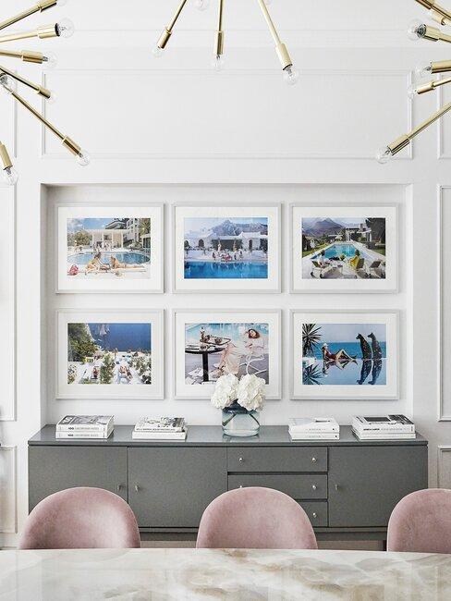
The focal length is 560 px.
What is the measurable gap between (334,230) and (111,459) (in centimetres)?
176

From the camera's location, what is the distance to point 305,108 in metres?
3.14

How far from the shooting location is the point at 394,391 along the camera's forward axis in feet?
10.7

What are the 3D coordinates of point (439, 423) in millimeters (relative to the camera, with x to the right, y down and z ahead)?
(1208, 697, 3189)

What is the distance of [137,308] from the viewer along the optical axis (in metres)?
3.29

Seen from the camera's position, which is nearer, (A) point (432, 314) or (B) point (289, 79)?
(B) point (289, 79)

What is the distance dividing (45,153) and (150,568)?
2301 millimetres

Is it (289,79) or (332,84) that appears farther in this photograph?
(332,84)

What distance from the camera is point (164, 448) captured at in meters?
2.94

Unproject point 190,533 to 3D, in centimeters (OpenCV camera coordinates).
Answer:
(-18, 121, 294)

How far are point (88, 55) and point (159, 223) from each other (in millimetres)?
996

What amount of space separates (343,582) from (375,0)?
2800 mm

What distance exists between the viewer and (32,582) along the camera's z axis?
1628 millimetres

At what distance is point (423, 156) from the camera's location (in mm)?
3150

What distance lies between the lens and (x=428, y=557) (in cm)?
178

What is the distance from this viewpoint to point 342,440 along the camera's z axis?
2.96m

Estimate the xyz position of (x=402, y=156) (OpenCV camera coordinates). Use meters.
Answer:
(0.98, -0.80, 3.14)

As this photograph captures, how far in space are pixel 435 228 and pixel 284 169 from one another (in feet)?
3.00

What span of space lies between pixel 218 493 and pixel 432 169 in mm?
2108

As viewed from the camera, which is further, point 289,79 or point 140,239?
point 140,239

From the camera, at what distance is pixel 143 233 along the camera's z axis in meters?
3.27
